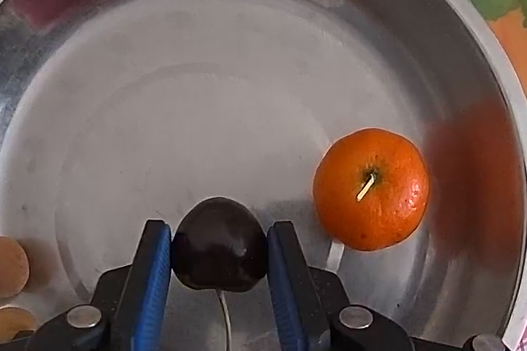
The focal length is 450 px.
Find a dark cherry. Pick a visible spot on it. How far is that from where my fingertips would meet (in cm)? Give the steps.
Where the fingertips would meet: pixel (217, 238), depth ≈ 12.9 cm
Dark cherry: pixel (219, 243), depth ≈ 11.5 cm
Ahead = object depth - fingertip depth = 11.5 - 12.9 = -1.4 cm
Right of the fingertips ≈ 0.0 cm
Down from the fingertips ≈ -0.3 cm
Total distance = √(ahead² + right² + down²) = √((-1.4)² + 0.0² + (-0.3)²) = 1.4 cm
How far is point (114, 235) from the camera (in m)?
0.166
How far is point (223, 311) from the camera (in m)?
0.143
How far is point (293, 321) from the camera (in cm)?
8.2
